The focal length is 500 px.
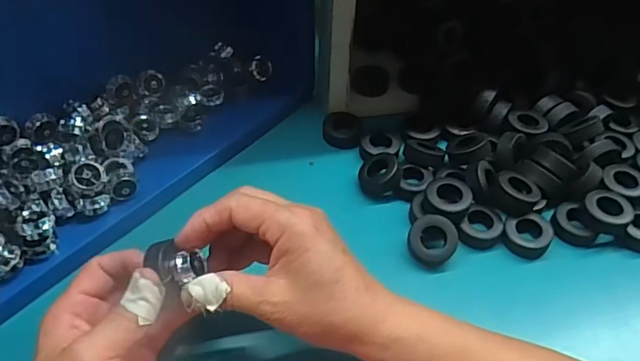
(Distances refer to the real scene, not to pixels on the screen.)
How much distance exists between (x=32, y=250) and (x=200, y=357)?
145 millimetres

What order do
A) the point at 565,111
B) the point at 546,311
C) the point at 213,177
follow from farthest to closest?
the point at 565,111, the point at 213,177, the point at 546,311

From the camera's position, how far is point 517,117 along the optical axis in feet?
1.605

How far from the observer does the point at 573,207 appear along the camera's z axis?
43.3cm

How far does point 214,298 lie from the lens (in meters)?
0.291

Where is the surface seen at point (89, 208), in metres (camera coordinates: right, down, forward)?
(-0.179, 0.022, 0.387)

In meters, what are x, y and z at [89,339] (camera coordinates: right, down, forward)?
(-0.122, 0.084, 0.263)

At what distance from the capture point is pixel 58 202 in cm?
38.1

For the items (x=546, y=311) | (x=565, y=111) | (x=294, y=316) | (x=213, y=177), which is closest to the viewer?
(x=294, y=316)

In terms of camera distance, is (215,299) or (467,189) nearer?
(215,299)

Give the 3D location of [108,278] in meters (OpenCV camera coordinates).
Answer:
(-0.134, 0.062, 0.315)

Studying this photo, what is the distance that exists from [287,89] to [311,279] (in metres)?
0.303

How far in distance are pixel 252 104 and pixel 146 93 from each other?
0.102 meters

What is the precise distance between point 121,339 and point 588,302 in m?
0.338

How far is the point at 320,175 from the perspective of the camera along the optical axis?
464mm

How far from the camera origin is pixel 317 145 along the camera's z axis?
0.491 m

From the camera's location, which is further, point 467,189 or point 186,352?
point 467,189

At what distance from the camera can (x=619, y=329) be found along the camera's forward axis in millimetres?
363

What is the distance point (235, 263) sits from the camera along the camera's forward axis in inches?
12.82

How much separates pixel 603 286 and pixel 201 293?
31.4 cm

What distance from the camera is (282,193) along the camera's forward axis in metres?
0.450

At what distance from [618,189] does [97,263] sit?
0.419m

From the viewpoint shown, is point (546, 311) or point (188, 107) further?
point (188, 107)
